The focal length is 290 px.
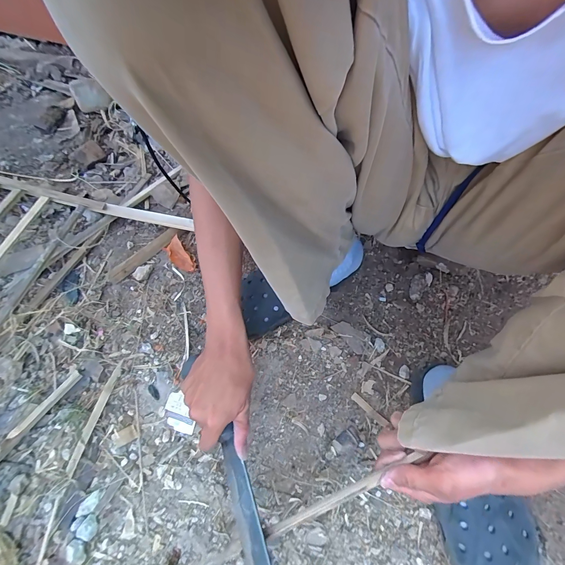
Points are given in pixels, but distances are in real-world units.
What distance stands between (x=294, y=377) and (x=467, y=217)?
1.119ft

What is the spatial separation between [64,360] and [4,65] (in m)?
0.947

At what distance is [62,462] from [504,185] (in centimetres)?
65.3

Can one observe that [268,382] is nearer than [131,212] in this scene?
Yes

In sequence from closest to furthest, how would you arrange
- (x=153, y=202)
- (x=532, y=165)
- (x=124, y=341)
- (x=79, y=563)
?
1. (x=532, y=165)
2. (x=79, y=563)
3. (x=124, y=341)
4. (x=153, y=202)

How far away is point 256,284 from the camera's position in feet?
1.709

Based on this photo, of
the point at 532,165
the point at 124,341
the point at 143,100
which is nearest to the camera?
the point at 143,100

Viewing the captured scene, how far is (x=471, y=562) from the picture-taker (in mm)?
349

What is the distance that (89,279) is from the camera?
568 mm

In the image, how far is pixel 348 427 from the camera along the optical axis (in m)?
0.459

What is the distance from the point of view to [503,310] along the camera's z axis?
560 mm

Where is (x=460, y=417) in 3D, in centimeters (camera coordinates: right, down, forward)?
(15.9, 12.1, 26.1)

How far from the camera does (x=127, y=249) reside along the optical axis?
604 millimetres

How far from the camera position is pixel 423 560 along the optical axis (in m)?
0.393

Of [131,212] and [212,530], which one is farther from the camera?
[131,212]

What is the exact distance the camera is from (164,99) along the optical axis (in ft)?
0.394

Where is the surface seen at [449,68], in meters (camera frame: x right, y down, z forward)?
(0.116, -0.149, 0.202)

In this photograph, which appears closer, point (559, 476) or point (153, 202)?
point (559, 476)

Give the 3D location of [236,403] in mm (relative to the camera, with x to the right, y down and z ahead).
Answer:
(-59, 155, 374)

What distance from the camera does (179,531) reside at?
400 mm

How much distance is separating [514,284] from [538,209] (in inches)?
17.34

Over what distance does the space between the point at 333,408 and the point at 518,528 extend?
0.845 feet

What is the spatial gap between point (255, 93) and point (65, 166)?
2.572 feet
